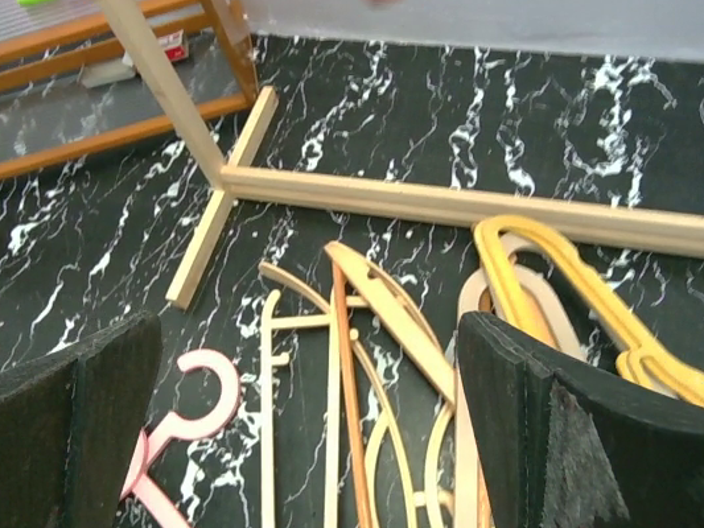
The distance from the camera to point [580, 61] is 56 centimeters.
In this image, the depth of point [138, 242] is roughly 55 centimeters.
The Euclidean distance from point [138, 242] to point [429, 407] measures 35 centimeters.
